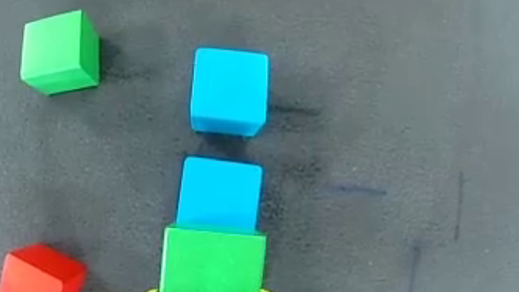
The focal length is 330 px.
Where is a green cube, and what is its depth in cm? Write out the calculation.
Position in the image: (211, 267)
Endpoints: (162, 273), (260, 283)
Span in pixels = √((260 − 162)² + (283 − 273)²) = 99 px
Real span ≈ 2.6 cm
Depth = focal length × real span ÷ span in pixels = 330 × 2.6 ÷ 99 = 8.7 cm
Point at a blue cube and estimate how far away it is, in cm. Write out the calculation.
Position in the image: (229, 77)
Endpoints: (193, 89), (266, 95)
Span in pixels = √((266 − 193)² + (95 − 89)²) = 73 px
Real span ≈ 2.8 cm
Depth = focal length × real span ÷ span in pixels = 330 × 2.8 ÷ 73 = 12.7 cm
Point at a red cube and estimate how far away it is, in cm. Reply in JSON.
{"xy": [41, 278], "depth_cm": 11.6}
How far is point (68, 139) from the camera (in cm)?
14.9
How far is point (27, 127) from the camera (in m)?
0.149
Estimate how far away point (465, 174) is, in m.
0.151
